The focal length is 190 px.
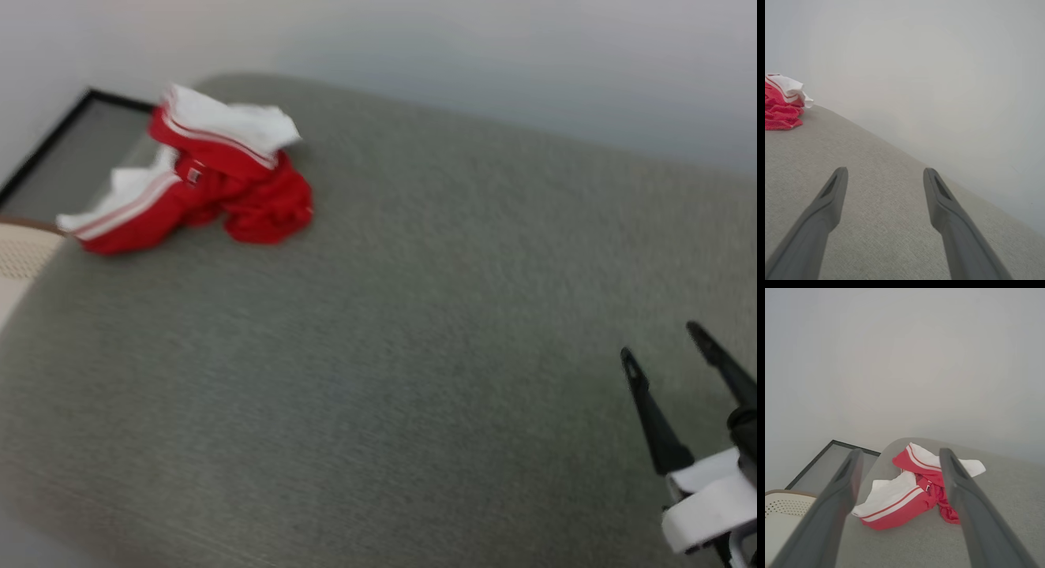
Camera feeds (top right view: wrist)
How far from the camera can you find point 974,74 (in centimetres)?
51.3

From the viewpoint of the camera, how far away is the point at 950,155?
0.59 m

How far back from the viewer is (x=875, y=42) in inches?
25.08

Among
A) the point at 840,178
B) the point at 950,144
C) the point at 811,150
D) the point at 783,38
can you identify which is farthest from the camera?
the point at 783,38

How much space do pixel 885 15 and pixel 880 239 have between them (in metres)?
0.63

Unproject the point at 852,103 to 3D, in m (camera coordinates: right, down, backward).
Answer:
(-0.206, -0.145, -0.745)

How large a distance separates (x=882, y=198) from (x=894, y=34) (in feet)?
1.69

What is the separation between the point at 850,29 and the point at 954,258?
0.77m

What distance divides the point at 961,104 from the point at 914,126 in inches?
6.17

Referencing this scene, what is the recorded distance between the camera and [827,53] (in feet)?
2.48

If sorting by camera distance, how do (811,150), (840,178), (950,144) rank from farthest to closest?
(950,144) → (811,150) → (840,178)

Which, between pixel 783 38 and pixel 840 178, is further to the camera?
pixel 783 38

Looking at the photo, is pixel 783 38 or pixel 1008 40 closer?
pixel 1008 40

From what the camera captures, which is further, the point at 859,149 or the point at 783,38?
the point at 783,38

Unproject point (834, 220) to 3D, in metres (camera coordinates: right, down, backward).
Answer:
(-0.031, 0.035, -0.078)

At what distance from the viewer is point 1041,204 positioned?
49.7 centimetres

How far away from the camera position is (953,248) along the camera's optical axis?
0.07 meters

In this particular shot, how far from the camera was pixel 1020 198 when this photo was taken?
0.52 m

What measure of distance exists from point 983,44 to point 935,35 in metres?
0.13

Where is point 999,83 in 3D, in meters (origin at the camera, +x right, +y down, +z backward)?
(0.223, -0.133, -0.489)

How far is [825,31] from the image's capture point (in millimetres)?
736

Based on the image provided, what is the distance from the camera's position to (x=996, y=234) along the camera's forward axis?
0.28m

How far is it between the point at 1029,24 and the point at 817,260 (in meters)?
0.56
